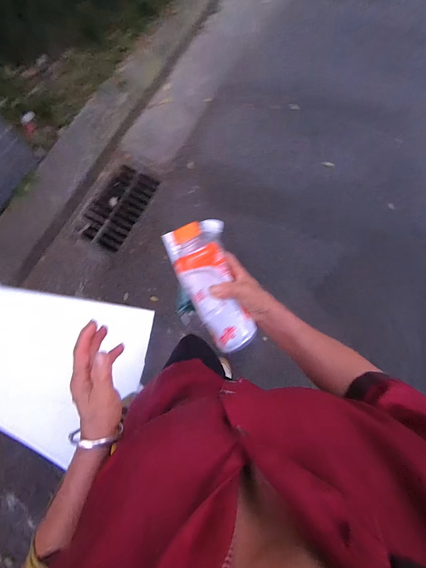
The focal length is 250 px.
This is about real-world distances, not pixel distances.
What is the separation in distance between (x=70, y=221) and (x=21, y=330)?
0.568 metres

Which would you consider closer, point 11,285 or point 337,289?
point 11,285

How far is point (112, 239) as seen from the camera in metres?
1.304

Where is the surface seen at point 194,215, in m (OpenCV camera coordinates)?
(-0.099, -0.371, 1.367)

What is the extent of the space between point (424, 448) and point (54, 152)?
1.608 m

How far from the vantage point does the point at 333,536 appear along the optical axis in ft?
0.485

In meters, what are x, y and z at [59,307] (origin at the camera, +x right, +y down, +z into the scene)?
(-0.725, 0.112, 1.198)

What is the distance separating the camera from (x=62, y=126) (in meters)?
1.273

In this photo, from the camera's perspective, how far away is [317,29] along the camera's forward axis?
145.8 centimetres

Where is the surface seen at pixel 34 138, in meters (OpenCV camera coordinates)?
(-0.851, -0.695, 1.209)

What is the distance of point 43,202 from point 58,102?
518 mm

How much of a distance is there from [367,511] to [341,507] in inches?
0.71

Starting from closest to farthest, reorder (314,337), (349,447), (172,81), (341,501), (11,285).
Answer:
1. (341,501)
2. (349,447)
3. (314,337)
4. (11,285)
5. (172,81)

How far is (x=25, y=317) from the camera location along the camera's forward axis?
119.6cm

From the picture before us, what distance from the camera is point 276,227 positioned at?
1416 millimetres

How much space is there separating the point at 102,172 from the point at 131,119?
33.7cm

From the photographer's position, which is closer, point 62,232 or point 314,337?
point 314,337

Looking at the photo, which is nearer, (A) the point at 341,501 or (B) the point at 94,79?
(A) the point at 341,501

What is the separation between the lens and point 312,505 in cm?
16.1

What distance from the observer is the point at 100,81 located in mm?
1323

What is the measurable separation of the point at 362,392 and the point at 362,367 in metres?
0.034

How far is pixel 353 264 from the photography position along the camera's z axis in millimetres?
1302

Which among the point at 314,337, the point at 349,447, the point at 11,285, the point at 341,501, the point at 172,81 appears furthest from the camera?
the point at 172,81
